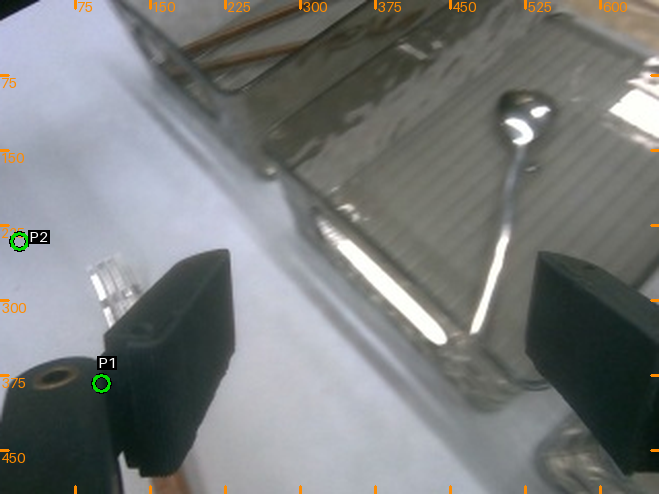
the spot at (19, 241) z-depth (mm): 288
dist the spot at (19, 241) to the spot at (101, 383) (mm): 281
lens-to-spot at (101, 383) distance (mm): 62
